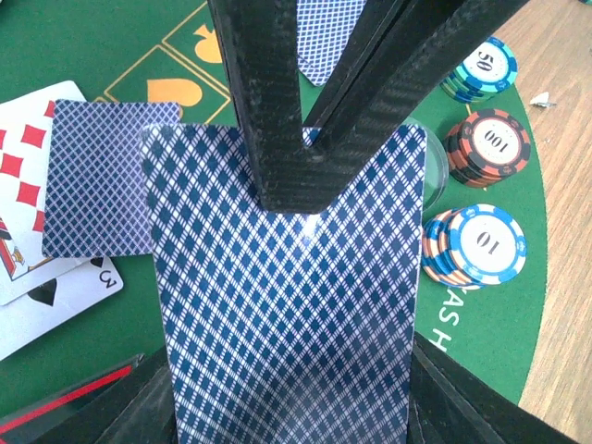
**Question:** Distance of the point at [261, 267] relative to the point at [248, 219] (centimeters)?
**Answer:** 1.1 centimeters

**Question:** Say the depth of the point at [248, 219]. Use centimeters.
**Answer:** 7.5 centimeters

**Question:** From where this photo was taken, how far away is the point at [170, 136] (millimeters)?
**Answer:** 69 millimeters

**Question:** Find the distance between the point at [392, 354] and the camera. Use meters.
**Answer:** 0.081 meters

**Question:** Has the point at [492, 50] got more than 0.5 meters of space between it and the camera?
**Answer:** No

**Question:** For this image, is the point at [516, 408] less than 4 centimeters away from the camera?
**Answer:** No

